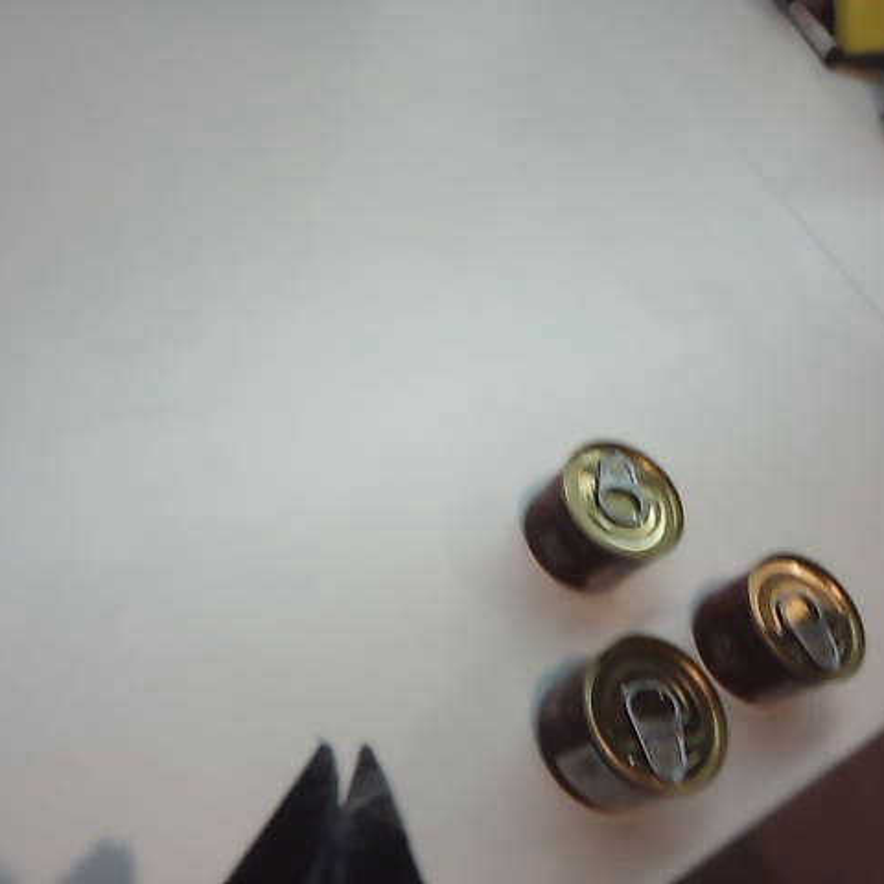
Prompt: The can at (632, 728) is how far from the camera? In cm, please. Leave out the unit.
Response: 27.6

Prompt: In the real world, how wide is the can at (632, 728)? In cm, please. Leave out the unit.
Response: 6.3

